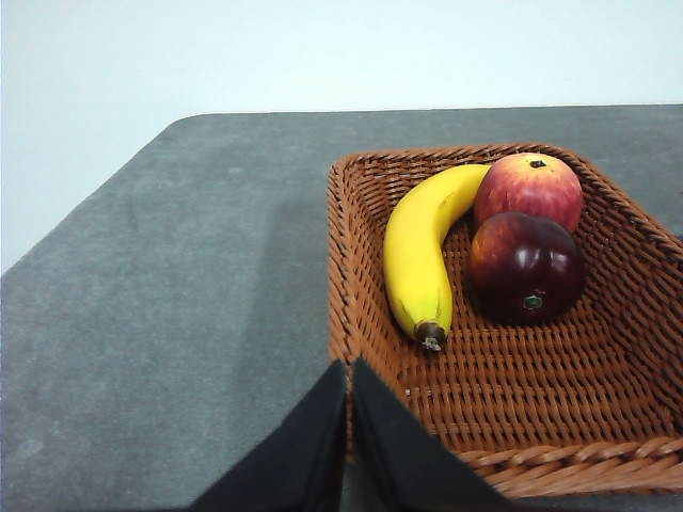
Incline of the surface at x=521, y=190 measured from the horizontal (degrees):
38
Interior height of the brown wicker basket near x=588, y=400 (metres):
0.055
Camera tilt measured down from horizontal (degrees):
33
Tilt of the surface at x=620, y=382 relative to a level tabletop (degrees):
1
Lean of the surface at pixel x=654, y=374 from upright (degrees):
26
